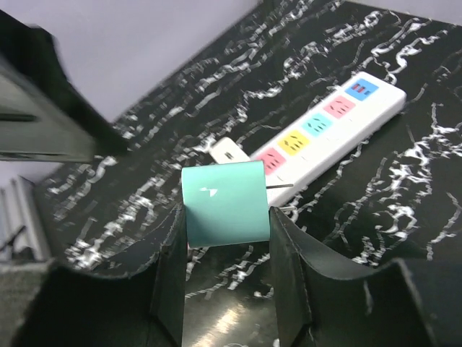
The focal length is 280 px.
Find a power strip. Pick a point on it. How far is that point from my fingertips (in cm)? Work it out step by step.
Where the fingertips would meet: at (230, 213), depth ~ 14.9 cm
Power strip: at (326, 136), depth ~ 37.6 cm
Forward = object depth - fingertip depth = 37.6 - 14.9 = 22.7 cm
Right of the fingertips ~ 12.5 cm
Down from the fingertips ~ -7.2 cm
Total distance = sqrt(forward**2 + right**2 + down**2) = sqrt(22.7**2 + 12.5**2 + (-7.2)**2) = 26.9 cm
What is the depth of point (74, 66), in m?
0.56
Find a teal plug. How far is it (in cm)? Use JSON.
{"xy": [224, 199], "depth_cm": 14.0}
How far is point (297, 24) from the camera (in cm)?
57.2
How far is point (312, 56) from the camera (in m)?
0.51
